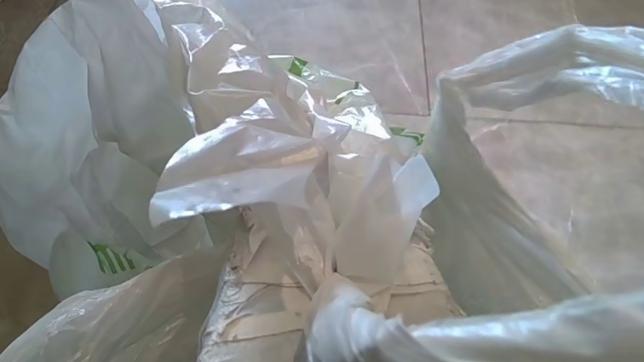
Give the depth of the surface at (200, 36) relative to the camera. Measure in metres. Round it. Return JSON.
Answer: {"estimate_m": 0.18}
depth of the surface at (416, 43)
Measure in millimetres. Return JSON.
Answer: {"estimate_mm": 1142}
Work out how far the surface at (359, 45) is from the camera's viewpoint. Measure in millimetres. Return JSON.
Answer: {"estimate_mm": 1129}
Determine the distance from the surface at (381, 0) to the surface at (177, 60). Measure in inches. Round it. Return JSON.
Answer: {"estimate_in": 44}
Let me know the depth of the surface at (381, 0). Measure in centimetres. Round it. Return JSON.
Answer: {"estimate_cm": 122}
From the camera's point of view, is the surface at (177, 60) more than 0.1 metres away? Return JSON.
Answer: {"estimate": true}
